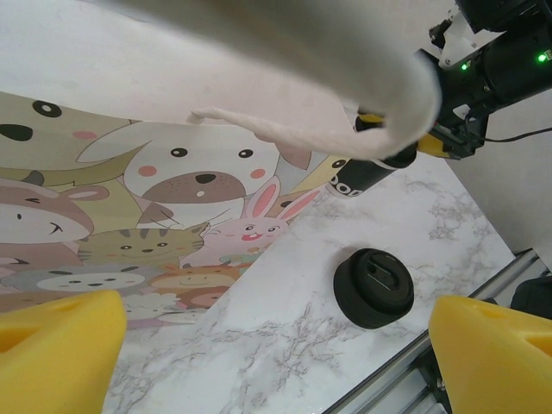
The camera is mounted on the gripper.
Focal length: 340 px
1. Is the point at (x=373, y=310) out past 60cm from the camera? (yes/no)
no
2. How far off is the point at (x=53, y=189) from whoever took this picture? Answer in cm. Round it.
10cm or so.
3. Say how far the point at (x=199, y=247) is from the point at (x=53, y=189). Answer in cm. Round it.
My estimate is 8cm.
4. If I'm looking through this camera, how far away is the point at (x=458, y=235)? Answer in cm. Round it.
It's 56cm away.
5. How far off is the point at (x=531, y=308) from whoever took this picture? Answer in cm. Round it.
Its depth is about 35cm.
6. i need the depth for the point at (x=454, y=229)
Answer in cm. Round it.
57cm or so.
